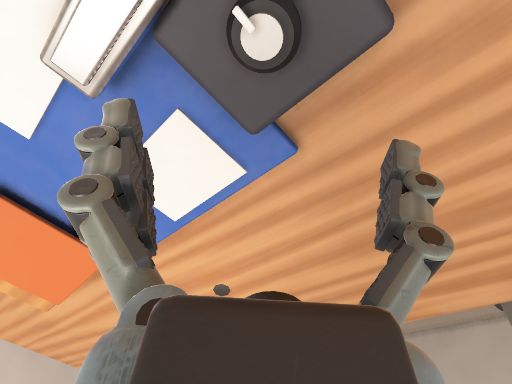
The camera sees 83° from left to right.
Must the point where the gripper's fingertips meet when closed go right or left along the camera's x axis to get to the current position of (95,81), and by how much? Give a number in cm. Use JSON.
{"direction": "left", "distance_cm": 12.8}

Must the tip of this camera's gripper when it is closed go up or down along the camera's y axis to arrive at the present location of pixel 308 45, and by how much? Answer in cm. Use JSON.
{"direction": "up", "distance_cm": 7.5}

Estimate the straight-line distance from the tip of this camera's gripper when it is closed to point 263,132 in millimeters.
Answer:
125

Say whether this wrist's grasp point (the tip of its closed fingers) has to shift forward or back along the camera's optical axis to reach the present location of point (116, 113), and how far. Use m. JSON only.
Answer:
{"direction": "back", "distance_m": 0.027}

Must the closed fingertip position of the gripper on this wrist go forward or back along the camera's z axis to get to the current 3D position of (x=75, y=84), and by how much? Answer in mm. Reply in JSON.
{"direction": "forward", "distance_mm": 82}

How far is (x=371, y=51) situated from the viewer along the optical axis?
21.8 cm

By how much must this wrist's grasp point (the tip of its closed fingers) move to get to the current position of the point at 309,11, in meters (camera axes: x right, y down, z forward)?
(0.028, -0.089, 0.035)

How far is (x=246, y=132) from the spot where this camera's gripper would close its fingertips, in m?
0.129

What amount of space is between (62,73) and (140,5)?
0.287 ft

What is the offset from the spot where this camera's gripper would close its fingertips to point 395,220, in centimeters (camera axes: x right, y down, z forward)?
(4.3, 3.2, -4.5)

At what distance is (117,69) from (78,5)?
0.153ft

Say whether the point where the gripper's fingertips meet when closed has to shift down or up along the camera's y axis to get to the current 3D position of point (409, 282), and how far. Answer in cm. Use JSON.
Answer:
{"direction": "down", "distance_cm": 4.9}

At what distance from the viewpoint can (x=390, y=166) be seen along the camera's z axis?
12.4 centimetres

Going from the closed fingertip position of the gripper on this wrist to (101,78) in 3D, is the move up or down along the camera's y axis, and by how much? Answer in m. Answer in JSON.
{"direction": "up", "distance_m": 0.064}

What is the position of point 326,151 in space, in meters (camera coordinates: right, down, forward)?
(0.069, -0.039, 0.281)

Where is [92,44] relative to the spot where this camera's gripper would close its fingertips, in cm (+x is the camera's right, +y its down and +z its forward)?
(-11.5, -7.7, 5.1)

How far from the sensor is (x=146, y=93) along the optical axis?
0.256 metres

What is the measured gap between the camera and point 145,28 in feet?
0.643

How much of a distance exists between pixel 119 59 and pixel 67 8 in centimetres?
4.0

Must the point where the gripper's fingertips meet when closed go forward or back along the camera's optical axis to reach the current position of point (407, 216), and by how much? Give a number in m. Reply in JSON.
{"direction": "back", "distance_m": 0.044}
